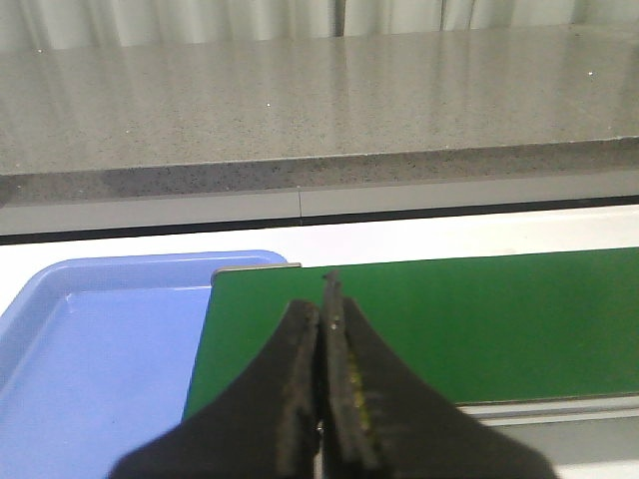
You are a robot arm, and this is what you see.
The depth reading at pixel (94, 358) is 443 millimetres.
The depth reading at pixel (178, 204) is 600 millimetres.
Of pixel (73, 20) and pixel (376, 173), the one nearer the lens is pixel (376, 173).
